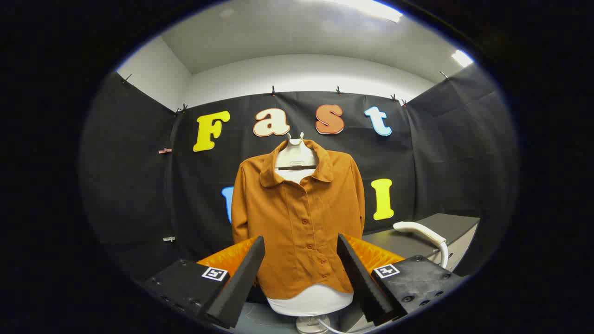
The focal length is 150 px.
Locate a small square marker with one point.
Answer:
(215, 273)

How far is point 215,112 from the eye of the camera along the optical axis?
895mm

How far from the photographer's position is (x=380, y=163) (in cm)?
96.5

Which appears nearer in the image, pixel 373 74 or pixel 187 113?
pixel 187 113

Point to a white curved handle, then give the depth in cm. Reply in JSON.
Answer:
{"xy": [420, 231], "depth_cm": 37.7}

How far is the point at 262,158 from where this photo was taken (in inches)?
19.38

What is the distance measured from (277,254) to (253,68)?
62.63 inches

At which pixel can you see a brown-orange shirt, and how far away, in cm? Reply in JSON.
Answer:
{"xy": [299, 218], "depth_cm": 44.6}

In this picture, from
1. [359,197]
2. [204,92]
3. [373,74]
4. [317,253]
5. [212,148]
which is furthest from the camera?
[373,74]

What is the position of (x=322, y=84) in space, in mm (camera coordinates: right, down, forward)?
(185, -845, 1046)

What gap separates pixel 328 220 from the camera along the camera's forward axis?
44.6cm

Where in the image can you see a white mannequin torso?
(310, 300)

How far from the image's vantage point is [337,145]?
959 millimetres

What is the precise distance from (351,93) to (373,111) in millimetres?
261

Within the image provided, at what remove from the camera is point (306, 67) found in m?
1.074

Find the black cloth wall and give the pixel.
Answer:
(129, 186)

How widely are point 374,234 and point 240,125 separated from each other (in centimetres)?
102.9

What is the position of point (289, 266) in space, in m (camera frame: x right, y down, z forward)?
(-0.035, 0.341, 0.400)

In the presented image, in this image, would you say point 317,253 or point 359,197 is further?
point 359,197

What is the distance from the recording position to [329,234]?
0.432 meters

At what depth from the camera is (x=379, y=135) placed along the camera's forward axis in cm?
98.4

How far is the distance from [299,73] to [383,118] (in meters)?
0.846

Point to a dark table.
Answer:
(450,225)
